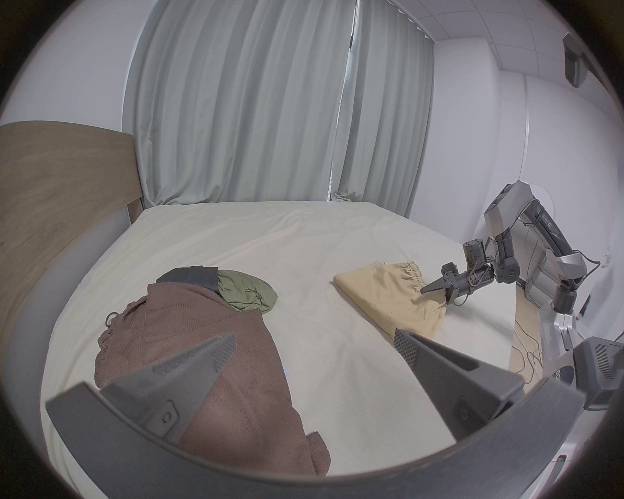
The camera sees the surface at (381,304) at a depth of 34.6 centimeters.
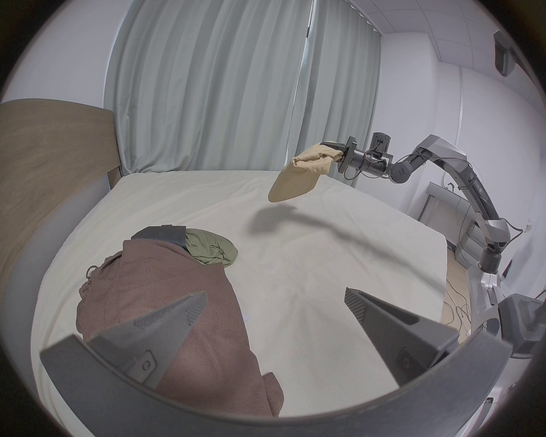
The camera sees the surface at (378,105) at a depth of 149.0 centimeters.
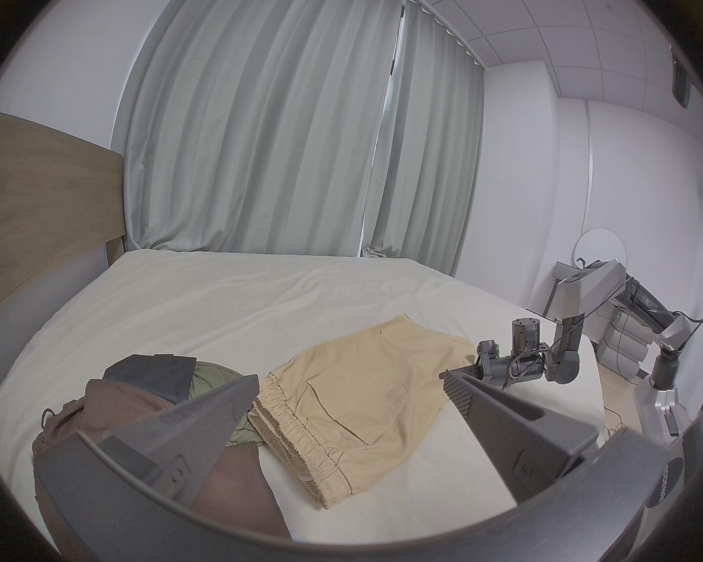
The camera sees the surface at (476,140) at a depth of 164.5 centimeters.
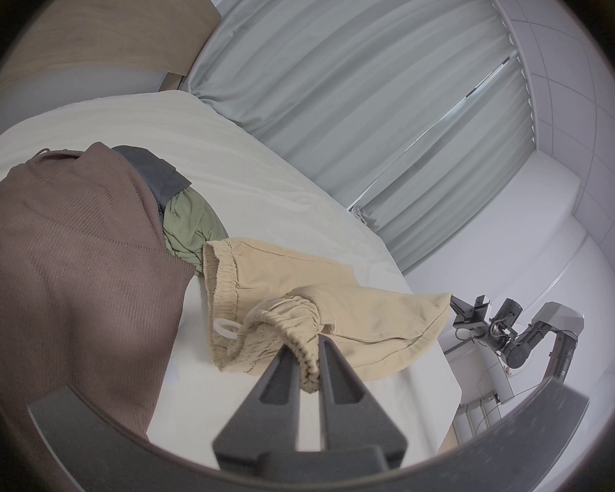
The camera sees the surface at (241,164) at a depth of 52.9 centimeters.
